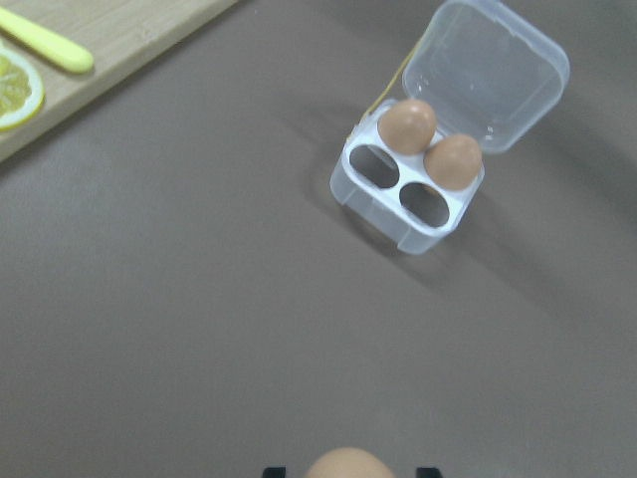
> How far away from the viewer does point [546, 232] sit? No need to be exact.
419 mm
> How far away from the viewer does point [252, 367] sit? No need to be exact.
276 mm
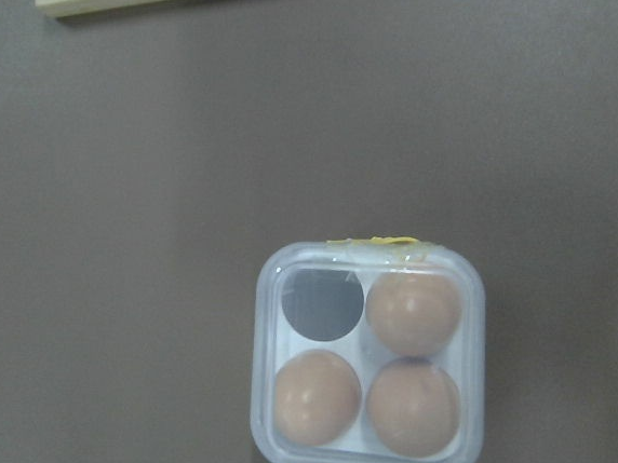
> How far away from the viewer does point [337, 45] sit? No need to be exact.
298 mm
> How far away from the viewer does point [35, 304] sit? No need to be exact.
331 mm
